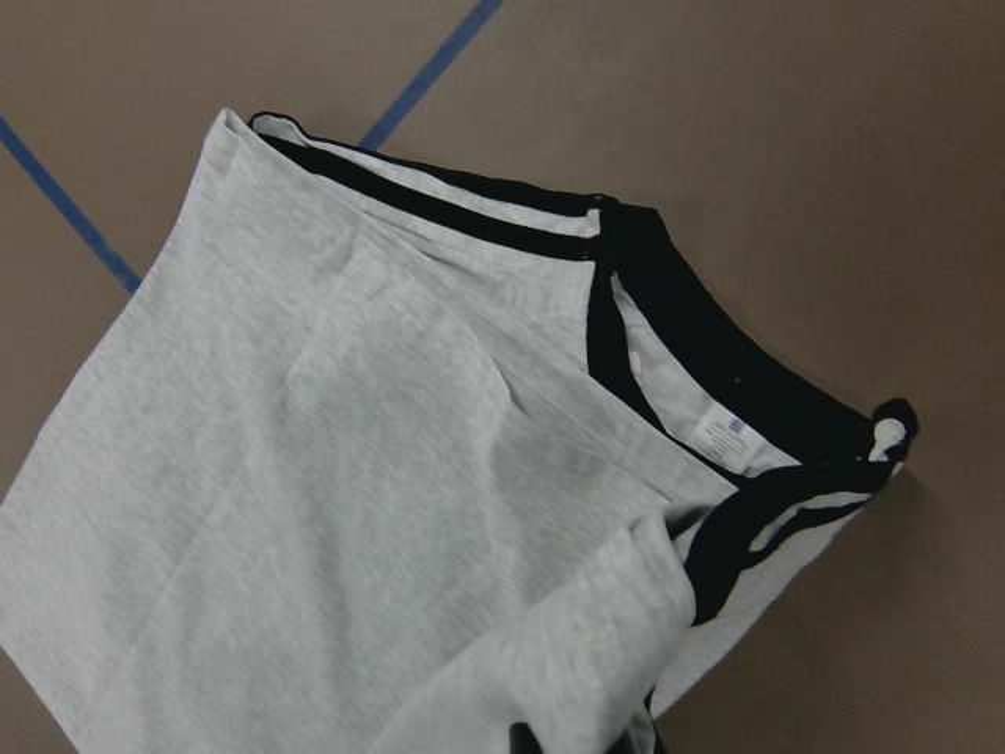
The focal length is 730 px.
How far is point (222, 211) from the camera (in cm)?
37.4
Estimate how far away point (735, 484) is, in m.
0.304
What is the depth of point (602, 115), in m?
0.335
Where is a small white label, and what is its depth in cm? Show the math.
Position in the image: (724, 439)
Endpoints: (699, 421), (751, 459)
Apparent size = √((751 - 699)² + (459 - 421)²) = 64 px
Physical size ≈ 2.6 cm
Depth = focal length × physical size / apparent size = 730 × 2.6 / 64 = 29.7 cm
